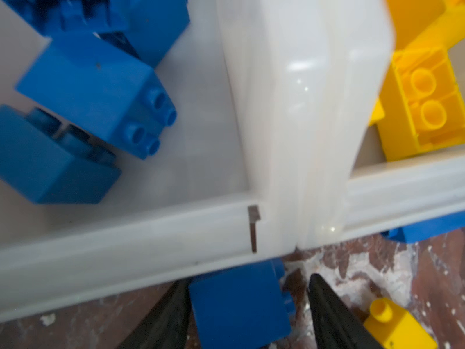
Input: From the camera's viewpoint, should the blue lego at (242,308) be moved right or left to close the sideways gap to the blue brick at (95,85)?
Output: Left.
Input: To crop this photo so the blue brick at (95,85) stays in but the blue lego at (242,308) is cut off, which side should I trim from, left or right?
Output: Right.
